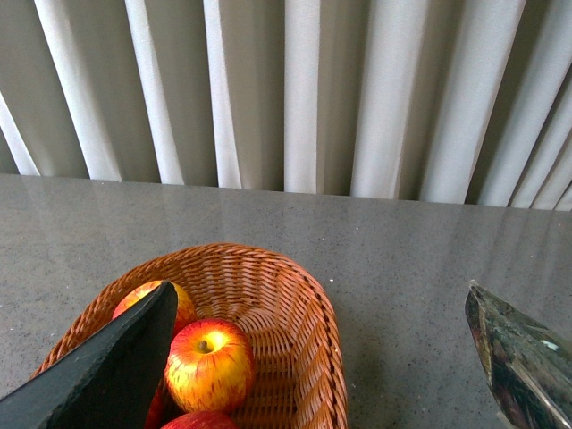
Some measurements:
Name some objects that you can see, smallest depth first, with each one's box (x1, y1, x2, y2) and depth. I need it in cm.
1. red yellow apple: [164, 319, 255, 413]; 26.1 cm
2. brown wicker basket: [34, 243, 347, 429]; 37.5 cm
3. white curtain: [0, 0, 572, 211]; 57.8 cm

